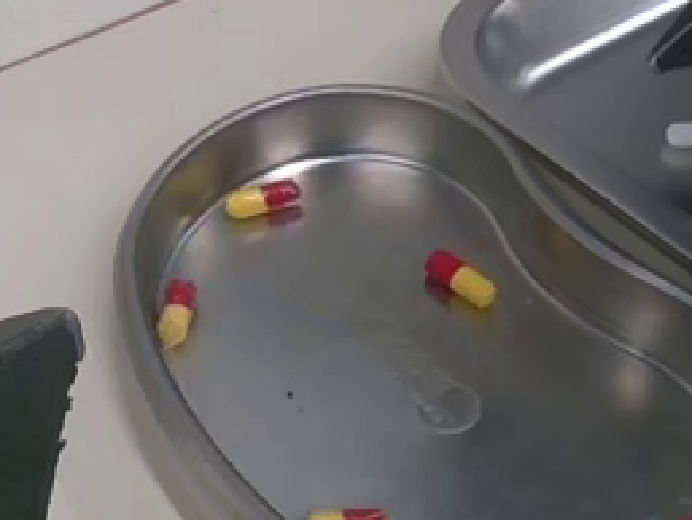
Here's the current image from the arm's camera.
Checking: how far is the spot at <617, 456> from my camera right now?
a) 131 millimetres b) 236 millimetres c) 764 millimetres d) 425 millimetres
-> b
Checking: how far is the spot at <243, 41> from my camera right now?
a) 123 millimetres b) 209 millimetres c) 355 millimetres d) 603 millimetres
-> c
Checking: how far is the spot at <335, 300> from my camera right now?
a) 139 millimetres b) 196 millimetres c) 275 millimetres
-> c
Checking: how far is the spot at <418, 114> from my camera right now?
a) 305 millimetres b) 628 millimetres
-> a
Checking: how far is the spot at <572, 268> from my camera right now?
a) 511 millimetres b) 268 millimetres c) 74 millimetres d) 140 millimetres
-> b
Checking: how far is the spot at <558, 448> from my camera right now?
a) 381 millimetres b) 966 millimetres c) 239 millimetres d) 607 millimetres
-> c
